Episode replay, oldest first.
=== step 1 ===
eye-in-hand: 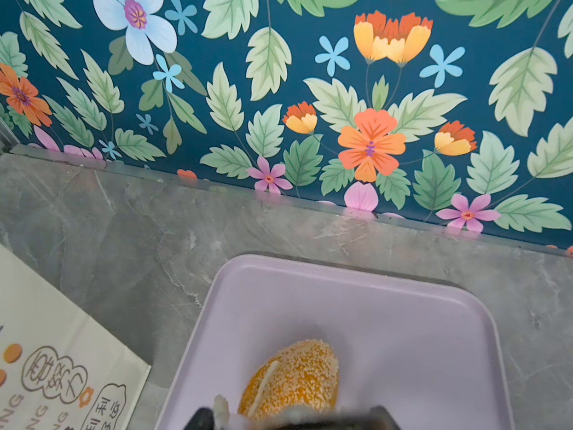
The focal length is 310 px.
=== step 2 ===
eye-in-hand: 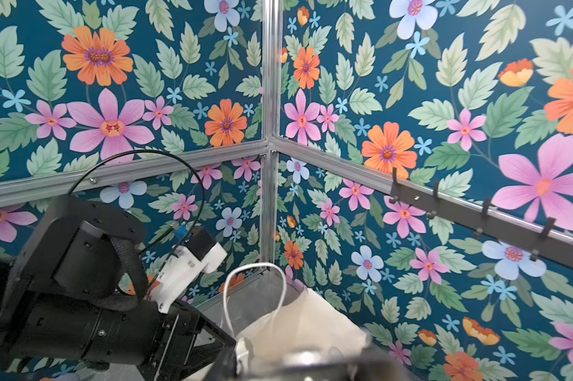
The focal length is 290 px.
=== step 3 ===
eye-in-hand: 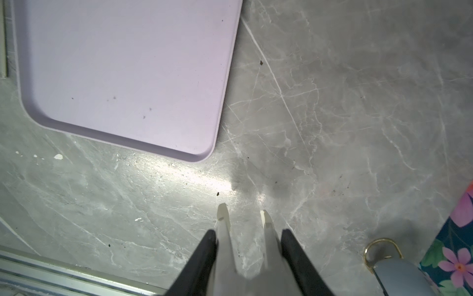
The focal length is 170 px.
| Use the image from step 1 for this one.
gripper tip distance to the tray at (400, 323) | 8.8 in. |
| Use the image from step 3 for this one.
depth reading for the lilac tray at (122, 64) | 8.7 in. |
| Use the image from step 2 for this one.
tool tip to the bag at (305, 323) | 15.7 in. |
